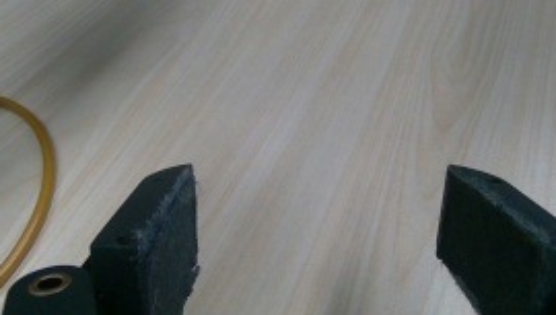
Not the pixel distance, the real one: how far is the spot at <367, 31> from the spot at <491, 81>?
7.7 centimeters
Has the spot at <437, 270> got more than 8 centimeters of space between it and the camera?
Yes
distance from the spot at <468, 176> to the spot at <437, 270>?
9.1 centimeters
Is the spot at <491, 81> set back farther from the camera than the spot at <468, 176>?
Yes
